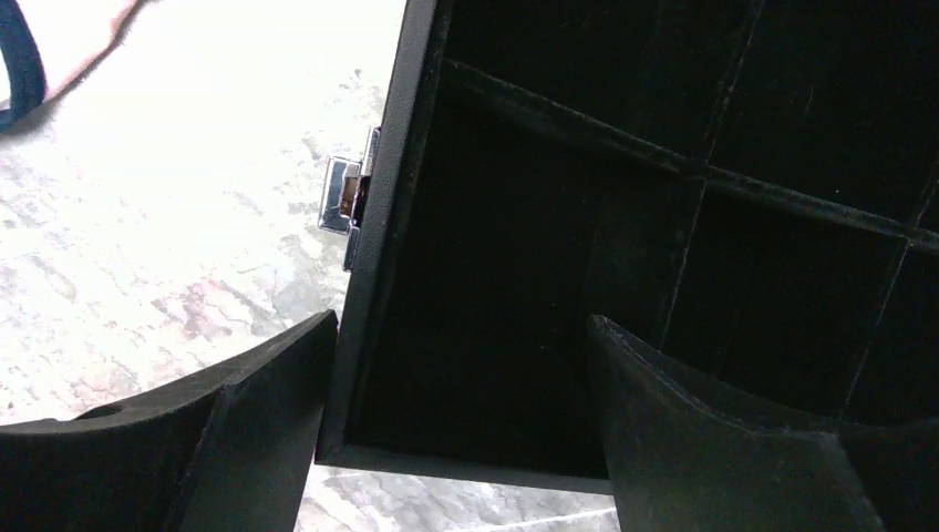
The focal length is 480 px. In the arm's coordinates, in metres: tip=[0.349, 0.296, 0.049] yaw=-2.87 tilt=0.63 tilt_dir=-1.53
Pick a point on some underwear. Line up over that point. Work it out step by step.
Underwear: pixel (28, 100)
Where the gripper would land: (448, 290)
Error right in the image ≈ -0.127 m
Error up in the image ≈ 0.067 m
Image right, in the arm's axes = (cos(yaw), sin(yaw)) = (cos(-2.87), sin(-2.87)) = (-0.963, -0.268)
Image up, in the arm's axes = (-sin(yaw), cos(yaw)) = (0.268, -0.963)
Move = error right · image right + error up · image up = -0.127 · (-0.963, -0.268) + 0.067 · (0.268, -0.963) = (0.140, -0.030) m
Goal = tip + move = (0.349, 0.296) + (0.140, -0.030) = (0.489, 0.266) m
Distance to move = √(0.140² + (-0.030)²) = 0.143 m
Lined up already (within 0.02 m)? 0.143 ≥ 0.02, so no
